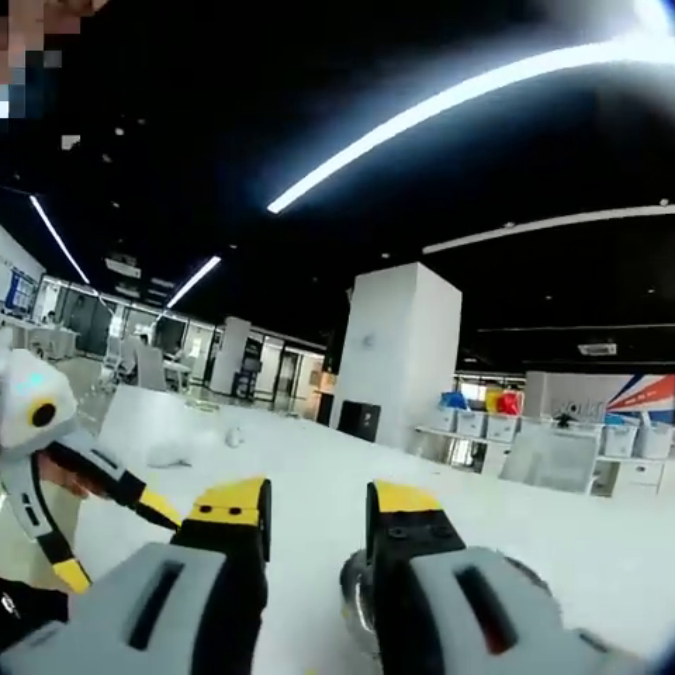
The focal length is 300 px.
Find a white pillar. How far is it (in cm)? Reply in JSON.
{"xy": [400, 348], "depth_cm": 306.7}
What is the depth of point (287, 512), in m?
0.47
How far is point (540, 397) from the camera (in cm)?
655.8
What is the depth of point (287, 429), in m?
1.36
